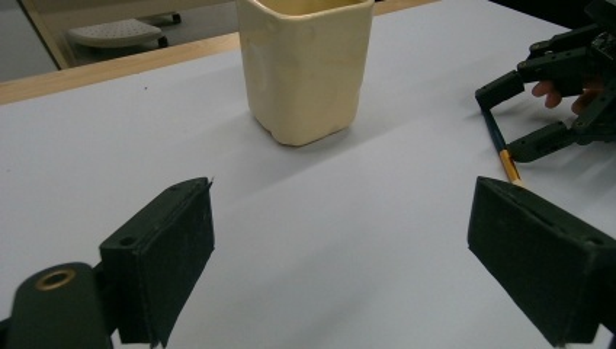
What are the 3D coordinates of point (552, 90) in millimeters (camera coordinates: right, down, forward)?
(227, -78, 290)

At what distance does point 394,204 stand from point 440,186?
0.044 meters

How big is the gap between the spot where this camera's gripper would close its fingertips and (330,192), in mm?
125

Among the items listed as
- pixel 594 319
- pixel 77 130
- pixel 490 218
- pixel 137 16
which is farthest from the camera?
pixel 137 16

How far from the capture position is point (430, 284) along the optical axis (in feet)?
0.622

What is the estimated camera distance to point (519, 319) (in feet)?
0.579

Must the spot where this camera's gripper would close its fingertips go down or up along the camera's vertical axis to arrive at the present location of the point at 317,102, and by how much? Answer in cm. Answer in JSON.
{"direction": "up", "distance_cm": 6.3}

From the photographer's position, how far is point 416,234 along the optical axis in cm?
21.4

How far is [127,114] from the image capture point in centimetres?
30.0

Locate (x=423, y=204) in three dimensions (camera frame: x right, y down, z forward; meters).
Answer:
(0.085, 0.022, 0.233)

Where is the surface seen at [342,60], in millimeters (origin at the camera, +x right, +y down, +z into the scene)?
(24, -83, 228)

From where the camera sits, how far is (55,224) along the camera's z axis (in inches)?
8.35

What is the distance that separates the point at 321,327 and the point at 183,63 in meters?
0.333

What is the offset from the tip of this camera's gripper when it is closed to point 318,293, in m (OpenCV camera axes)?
(-0.003, 0.062, 0.071)

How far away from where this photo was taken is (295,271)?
0.634ft

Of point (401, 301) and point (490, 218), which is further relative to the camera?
point (401, 301)

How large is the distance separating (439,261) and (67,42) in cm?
199.0

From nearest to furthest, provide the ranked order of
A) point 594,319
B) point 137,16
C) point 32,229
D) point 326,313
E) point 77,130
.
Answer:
point 594,319 < point 326,313 < point 32,229 < point 77,130 < point 137,16

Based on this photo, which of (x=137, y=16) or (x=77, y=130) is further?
(x=137, y=16)

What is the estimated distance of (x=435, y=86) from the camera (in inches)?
13.86

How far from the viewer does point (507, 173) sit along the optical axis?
0.841ft

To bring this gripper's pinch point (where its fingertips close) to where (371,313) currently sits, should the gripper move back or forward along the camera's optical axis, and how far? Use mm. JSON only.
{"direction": "forward", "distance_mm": 63}

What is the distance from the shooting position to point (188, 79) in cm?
34.6

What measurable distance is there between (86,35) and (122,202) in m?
1.739

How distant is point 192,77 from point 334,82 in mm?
190

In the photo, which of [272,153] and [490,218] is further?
[272,153]

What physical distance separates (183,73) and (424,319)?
0.337 metres
